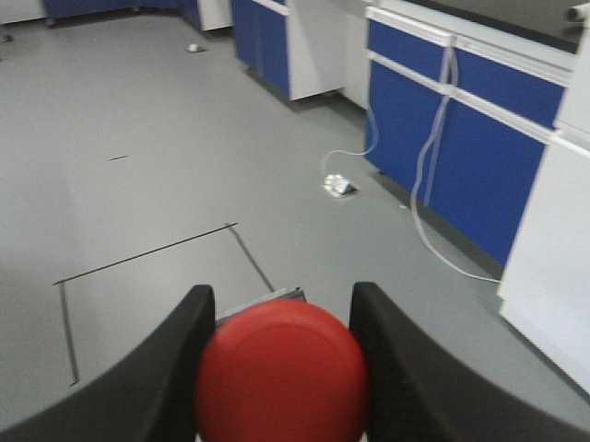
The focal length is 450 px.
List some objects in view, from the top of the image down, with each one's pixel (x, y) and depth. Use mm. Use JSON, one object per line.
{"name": "blue and white cabinet", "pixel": [297, 46], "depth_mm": 2265}
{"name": "blue and white cabinet", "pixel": [503, 105], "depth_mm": 1194}
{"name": "white power strip", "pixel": [337, 186], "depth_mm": 1876}

